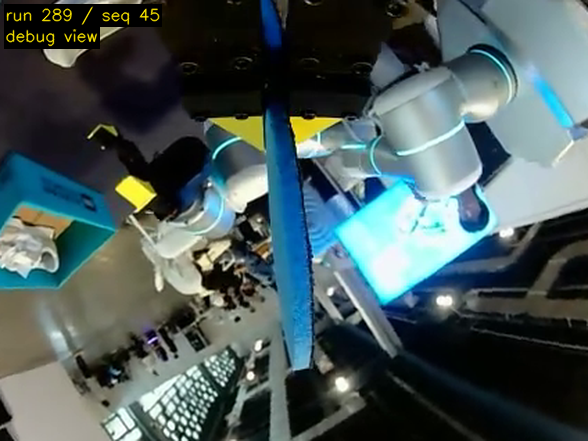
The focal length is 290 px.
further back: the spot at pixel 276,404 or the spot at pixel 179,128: The spot at pixel 276,404.
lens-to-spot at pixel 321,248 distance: 334 centimetres.
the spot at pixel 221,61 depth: 7 centimetres.
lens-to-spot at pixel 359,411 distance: 521 centimetres.
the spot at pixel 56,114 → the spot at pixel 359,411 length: 673 centimetres.
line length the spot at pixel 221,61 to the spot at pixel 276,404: 771 centimetres.
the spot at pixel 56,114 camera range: 41 centimetres.
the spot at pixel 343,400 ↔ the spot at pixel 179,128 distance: 675 centimetres.
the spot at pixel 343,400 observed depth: 571 centimetres.
